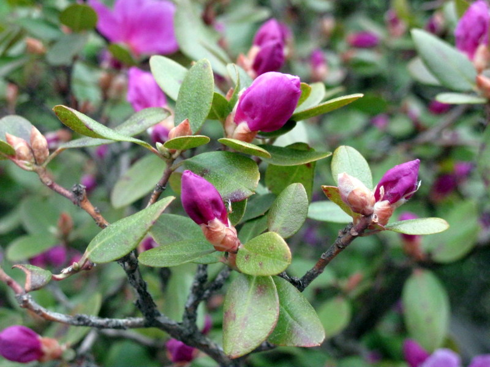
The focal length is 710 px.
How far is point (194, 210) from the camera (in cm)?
17.7
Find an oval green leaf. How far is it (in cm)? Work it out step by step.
Location: (124, 233)
Endpoints: (90, 259), (174, 197)
Span in pixels = √((174 - 90)² + (259 - 197)²) = 104 px
Actual span ≈ 2.5 cm
Depth = focal length × actual span / span in pixels = 710 × 2.5 / 104 = 17.1 cm
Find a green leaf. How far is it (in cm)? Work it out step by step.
Location: (125, 128)
Endpoints: (60, 148), (168, 111)
Span in pixels = √((168 - 60)² + (148 - 111)²) = 114 px
Actual span ≈ 3.2 cm
Depth = focal length × actual span / span in pixels = 710 × 3.2 / 114 = 19.9 cm
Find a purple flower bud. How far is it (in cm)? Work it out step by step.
Location: (268, 101)
Endpoints: (237, 124), (298, 77)
Span in pixels = √((298 - 237)² + (124 - 77)²) = 77 px
Actual span ≈ 2.0 cm
Depth = focal length × actual span / span in pixels = 710 × 2.0 / 77 = 18.4 cm
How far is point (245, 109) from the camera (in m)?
0.19
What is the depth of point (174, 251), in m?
0.18
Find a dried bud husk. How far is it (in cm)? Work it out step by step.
Location: (356, 194)
Endpoints: (339, 174), (372, 213)
Span in pixels = √((372 - 339)² + (213 - 174)²) = 51 px
Actual span ≈ 1.3 cm
Depth = focal length × actual span / span in pixels = 710 × 1.3 / 51 = 18.1 cm
